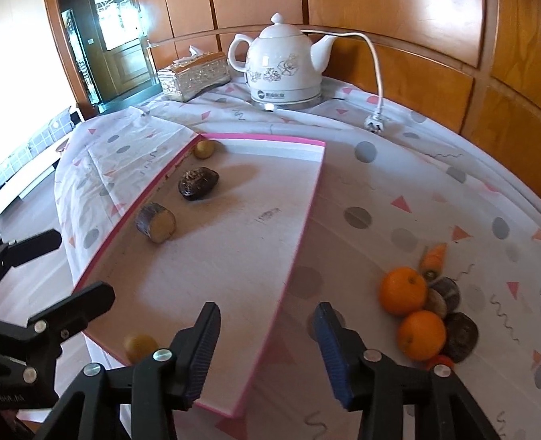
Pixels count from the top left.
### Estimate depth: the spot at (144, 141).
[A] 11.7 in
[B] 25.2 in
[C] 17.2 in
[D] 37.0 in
[C] 17.2 in

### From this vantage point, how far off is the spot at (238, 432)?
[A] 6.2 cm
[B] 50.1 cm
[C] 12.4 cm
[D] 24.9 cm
[C] 12.4 cm

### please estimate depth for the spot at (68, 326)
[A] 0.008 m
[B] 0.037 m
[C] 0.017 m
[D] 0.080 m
[D] 0.080 m

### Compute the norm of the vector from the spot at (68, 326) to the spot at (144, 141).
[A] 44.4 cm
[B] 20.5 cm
[A] 44.4 cm

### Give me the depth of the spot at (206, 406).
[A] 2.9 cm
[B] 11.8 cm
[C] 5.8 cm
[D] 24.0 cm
[B] 11.8 cm

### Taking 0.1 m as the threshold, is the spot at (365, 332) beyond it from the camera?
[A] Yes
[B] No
[A] Yes

